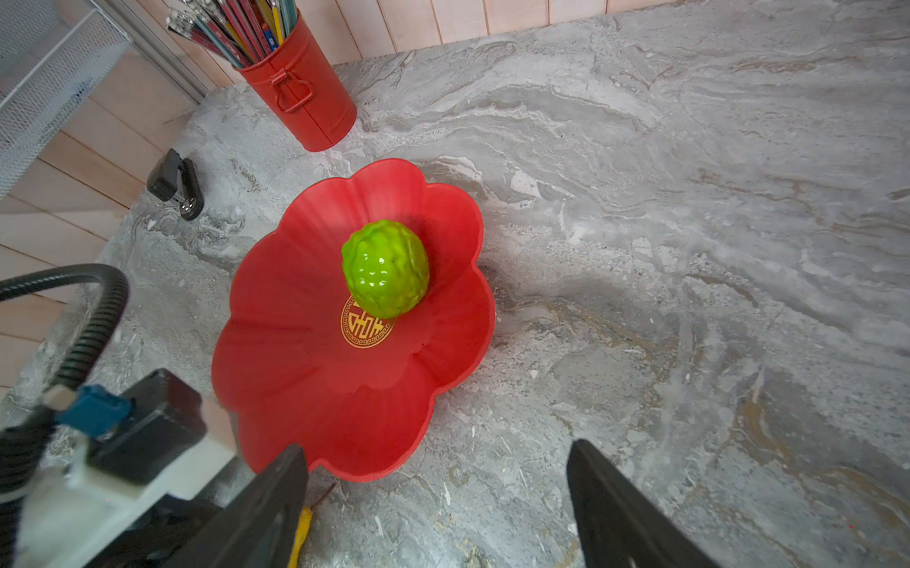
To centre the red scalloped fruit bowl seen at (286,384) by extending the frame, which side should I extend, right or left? left
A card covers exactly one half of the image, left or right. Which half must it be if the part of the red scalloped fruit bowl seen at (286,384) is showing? right
